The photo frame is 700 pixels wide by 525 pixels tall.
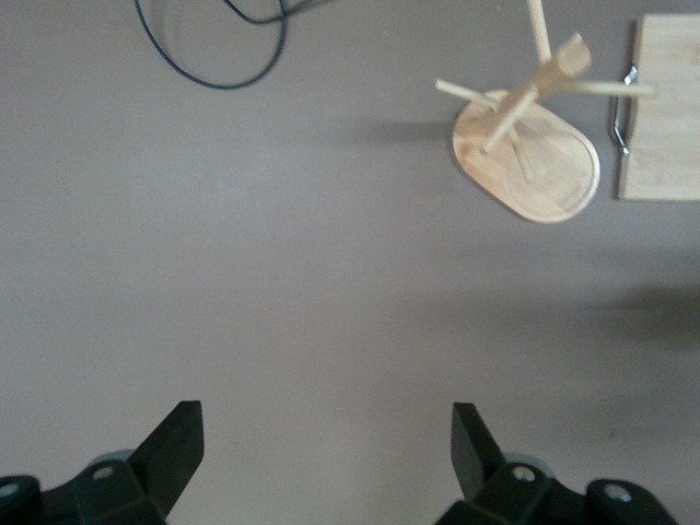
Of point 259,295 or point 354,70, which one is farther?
point 259,295

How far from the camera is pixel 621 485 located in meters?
0.098

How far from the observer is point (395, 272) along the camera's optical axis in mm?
637

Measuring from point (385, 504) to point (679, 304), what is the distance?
548 mm

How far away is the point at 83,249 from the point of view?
661 mm

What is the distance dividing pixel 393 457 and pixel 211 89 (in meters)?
0.631

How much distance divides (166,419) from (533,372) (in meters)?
0.622

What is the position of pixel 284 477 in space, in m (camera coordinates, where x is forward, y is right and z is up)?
(0.695, -0.113, -0.347)

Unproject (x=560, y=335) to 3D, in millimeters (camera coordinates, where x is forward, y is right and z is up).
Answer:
(635, 312, -102)

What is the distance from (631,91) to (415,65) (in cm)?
31.7

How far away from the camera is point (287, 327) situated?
659mm

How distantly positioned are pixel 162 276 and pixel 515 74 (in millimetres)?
600

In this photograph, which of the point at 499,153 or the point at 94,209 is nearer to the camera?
the point at 499,153

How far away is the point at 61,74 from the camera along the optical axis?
0.625m

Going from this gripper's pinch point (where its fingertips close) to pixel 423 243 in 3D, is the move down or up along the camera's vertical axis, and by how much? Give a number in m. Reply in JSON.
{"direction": "up", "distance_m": 0.098}

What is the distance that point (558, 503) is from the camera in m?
0.100

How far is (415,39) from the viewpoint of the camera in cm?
59.0

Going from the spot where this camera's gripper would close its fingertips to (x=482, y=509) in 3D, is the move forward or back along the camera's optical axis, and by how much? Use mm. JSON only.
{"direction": "back", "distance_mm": 77}

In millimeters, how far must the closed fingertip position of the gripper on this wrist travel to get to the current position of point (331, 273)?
482

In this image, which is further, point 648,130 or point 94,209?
point 94,209

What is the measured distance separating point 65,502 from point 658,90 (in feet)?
2.391

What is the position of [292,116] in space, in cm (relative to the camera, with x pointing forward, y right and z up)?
(61.4, -8.9, 21.9)

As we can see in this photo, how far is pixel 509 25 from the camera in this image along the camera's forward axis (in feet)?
1.902

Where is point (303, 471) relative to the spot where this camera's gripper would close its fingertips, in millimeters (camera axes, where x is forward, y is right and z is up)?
(527, -72, -273)

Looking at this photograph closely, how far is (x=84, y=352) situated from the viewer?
685 mm
